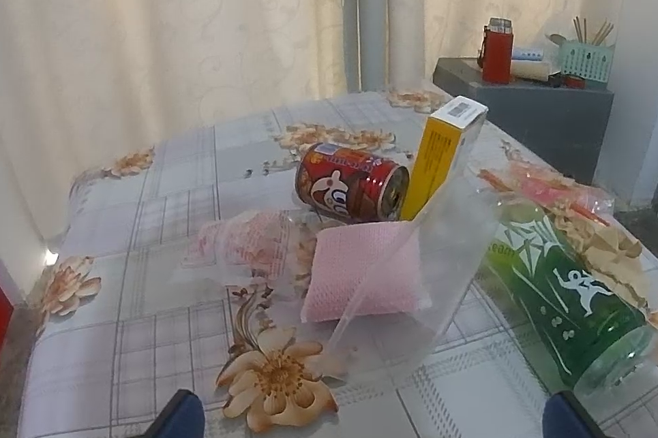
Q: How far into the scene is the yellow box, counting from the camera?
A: 11.9 inches
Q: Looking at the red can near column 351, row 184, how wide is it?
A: 2.6 inches
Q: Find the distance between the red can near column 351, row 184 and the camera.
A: 13.9 inches
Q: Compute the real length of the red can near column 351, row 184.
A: 3.9 inches
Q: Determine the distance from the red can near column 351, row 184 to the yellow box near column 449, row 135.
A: 3.8 inches
